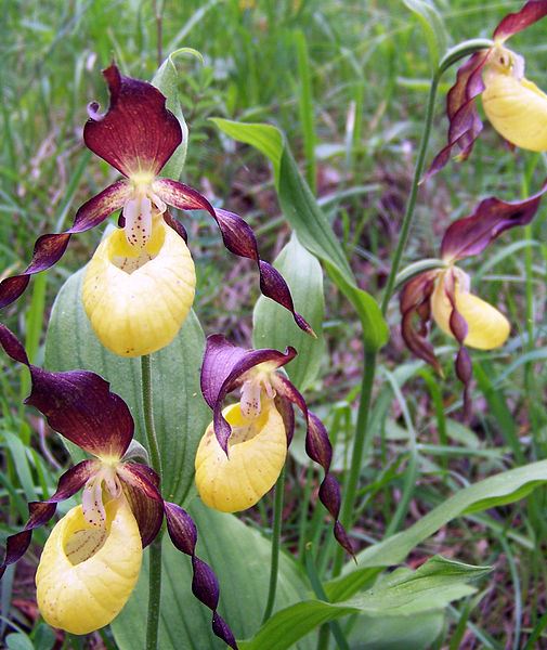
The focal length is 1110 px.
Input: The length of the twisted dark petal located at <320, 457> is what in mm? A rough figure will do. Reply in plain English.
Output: Around 52 millimetres, longest side.
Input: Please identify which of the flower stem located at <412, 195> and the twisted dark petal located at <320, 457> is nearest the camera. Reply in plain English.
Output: It looks like the twisted dark petal is nearer.
